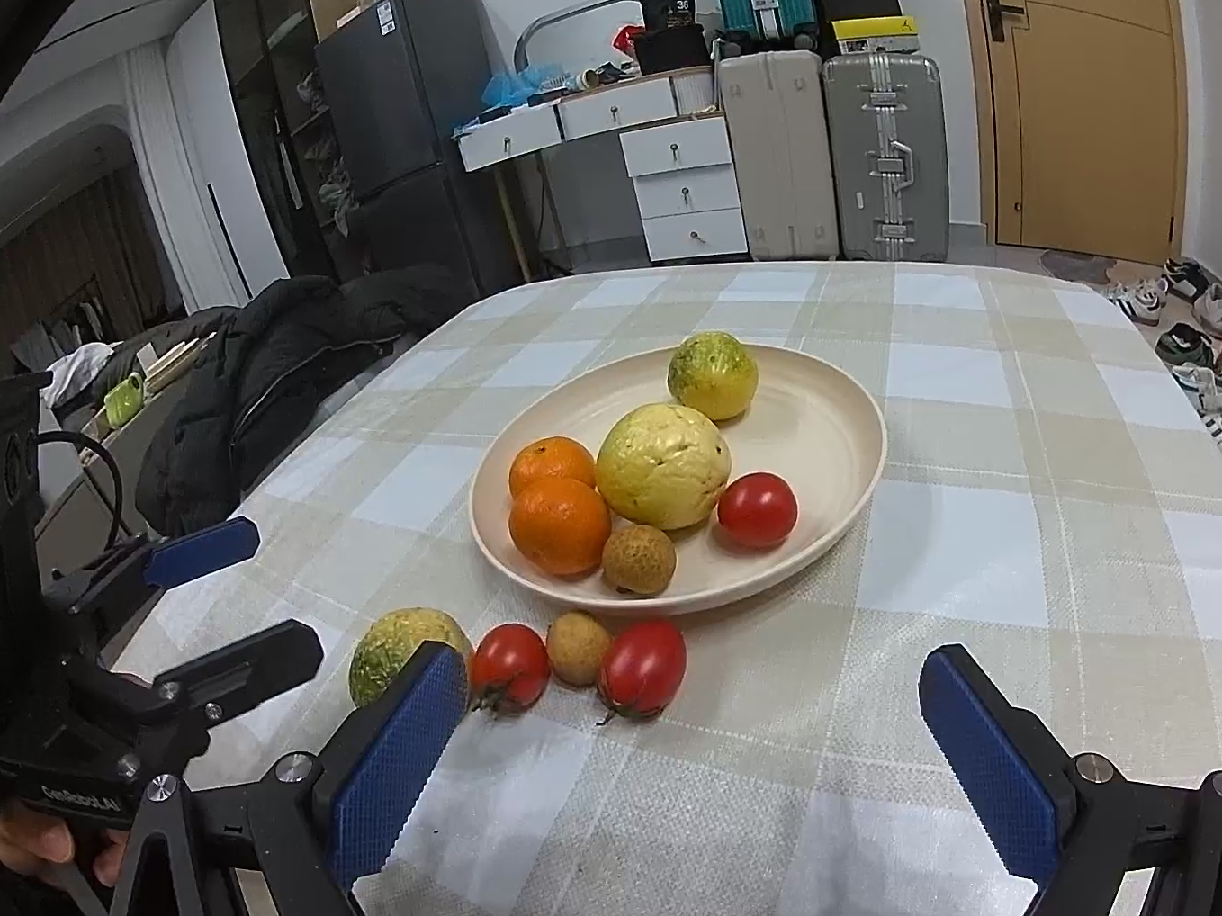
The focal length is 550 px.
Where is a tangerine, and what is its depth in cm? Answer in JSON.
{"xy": [560, 523], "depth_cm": 21.5}
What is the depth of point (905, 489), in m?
0.243
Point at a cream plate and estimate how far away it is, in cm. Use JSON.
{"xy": [814, 430], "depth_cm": 28.0}
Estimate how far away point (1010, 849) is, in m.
0.062
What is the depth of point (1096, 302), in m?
0.372
